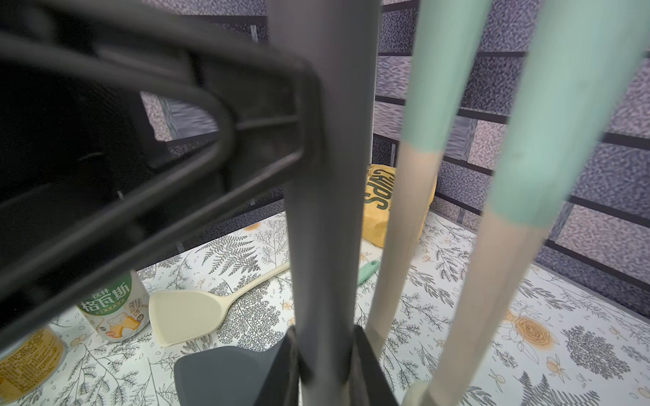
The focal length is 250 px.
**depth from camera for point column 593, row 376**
About 29.1 cm from the camera.

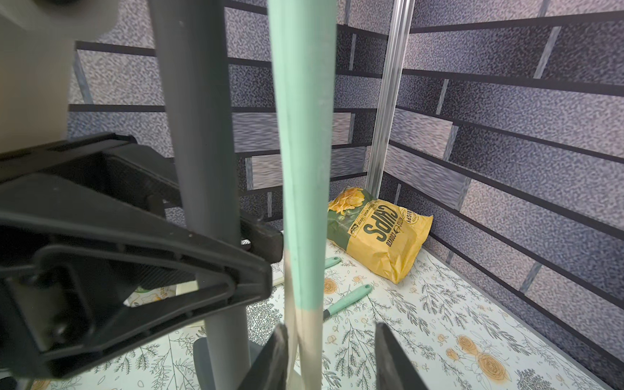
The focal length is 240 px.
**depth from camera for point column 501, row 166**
About 45.0 cm from the camera.

